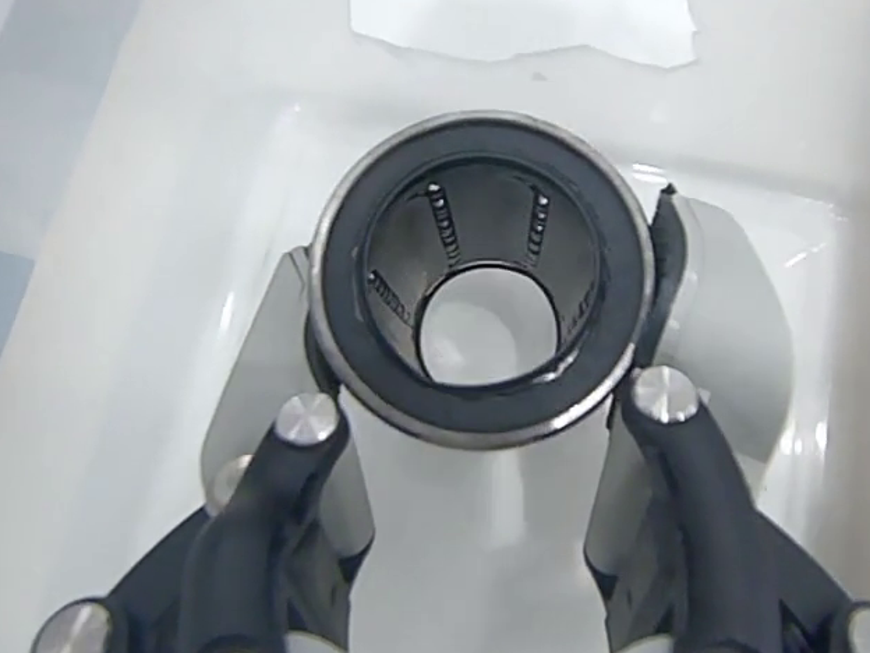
Is the linear bearing's width under 3 cm?
[a] No [b] Yes
a
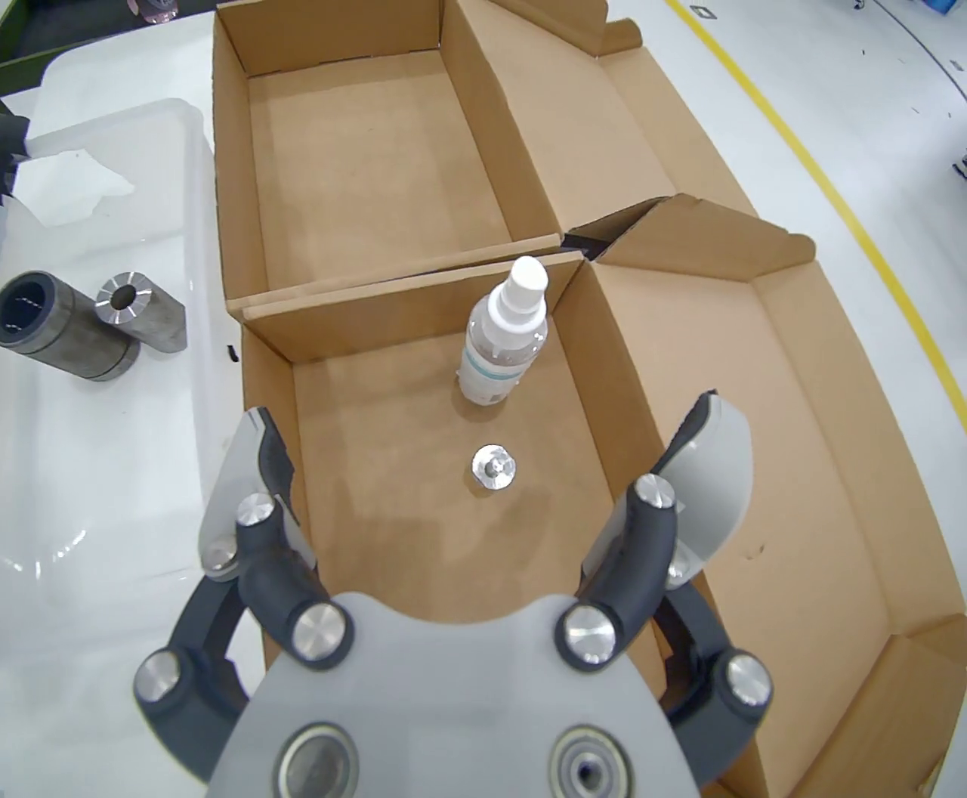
Is the small silver metal nut's width under 8 cm?
[a] No [b] Yes
b
